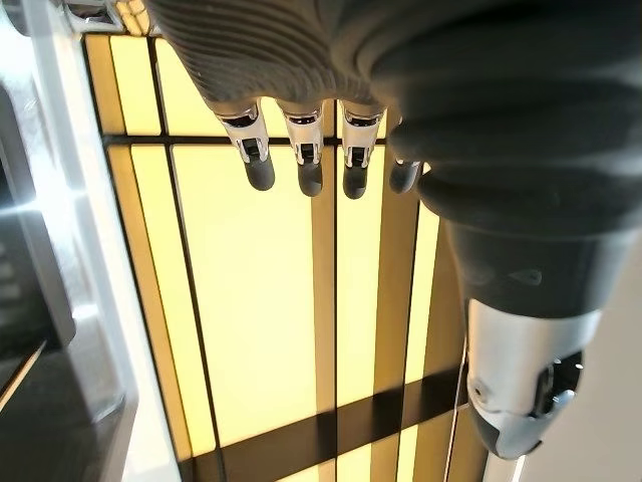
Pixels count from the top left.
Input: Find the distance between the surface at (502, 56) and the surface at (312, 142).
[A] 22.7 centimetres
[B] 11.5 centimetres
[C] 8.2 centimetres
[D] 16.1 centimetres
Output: B
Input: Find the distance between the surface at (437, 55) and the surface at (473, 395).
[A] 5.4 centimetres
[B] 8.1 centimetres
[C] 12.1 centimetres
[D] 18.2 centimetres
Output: B
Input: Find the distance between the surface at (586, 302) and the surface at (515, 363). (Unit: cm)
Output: 2.0 centimetres.
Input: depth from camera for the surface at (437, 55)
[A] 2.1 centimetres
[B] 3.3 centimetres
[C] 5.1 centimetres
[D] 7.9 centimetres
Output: C
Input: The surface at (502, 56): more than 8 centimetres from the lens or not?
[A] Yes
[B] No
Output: B
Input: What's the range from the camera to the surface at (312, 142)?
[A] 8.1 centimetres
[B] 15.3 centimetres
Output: B
